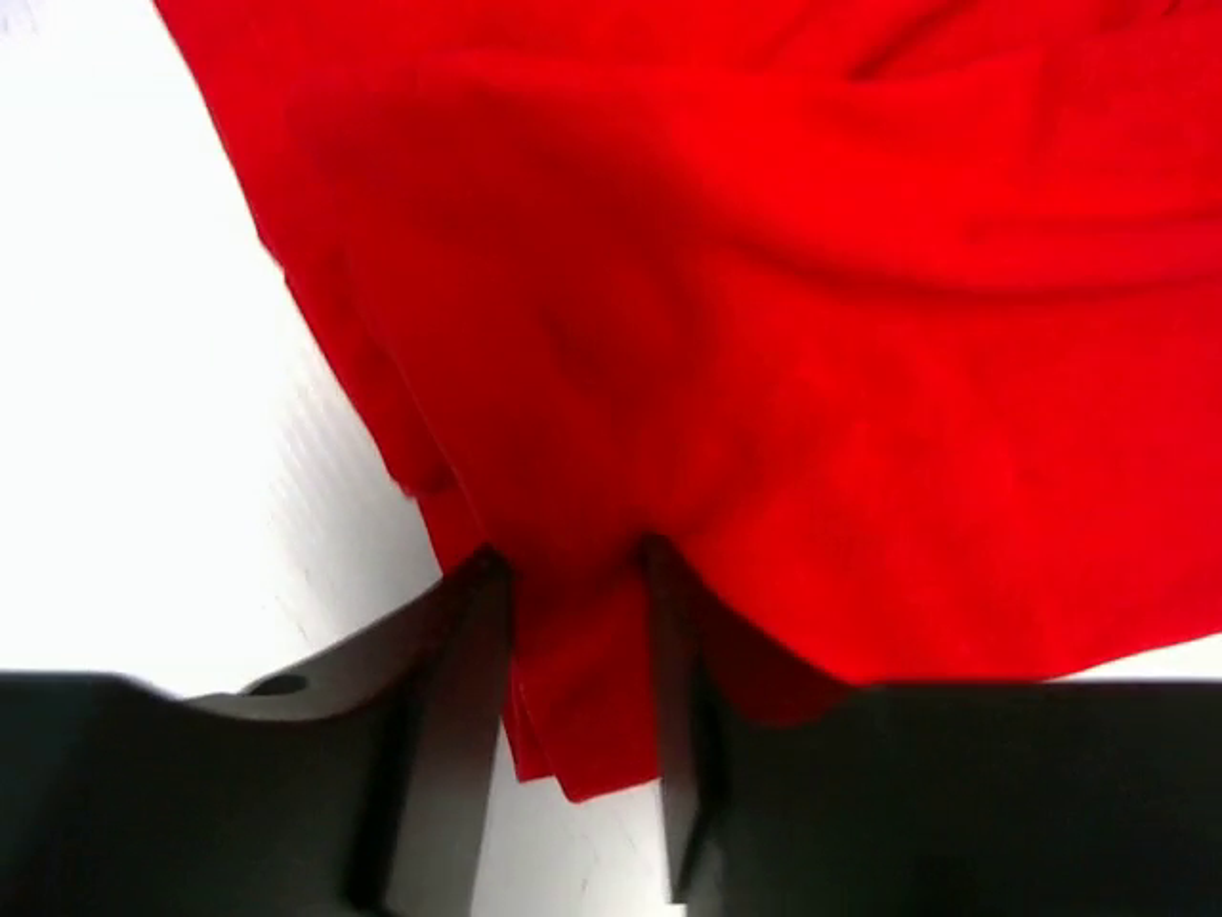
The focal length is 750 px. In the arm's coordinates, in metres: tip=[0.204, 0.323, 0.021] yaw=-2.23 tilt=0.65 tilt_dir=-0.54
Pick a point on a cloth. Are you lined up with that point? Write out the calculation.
Cloth: pixel (816, 291)
Spot straight below the gripper: (579, 553)
Offset right in the image ≈ 0.042 m
Offset up in the image ≈ 0.052 m
Image right, in the arm's axes = (cos(yaw), sin(yaw)) = (cos(-2.23), sin(-2.23)) = (-0.612, -0.790)
Image up, in the arm's axes = (-sin(yaw), cos(yaw)) = (0.790, -0.612)
Move = offset right × image right + offset up × image up = 0.042 × (-0.612, -0.790) + 0.052 × (0.790, -0.612) = (0.015, -0.065) m
Goal = tip + move = (0.204, 0.323) + (0.015, -0.065) = (0.219, 0.258) m
Distance to move = √(0.015² + (-0.065)²) = 0.067 m
Lined up (within 0.02 m)? 0.067 ≥ 0.02, so no
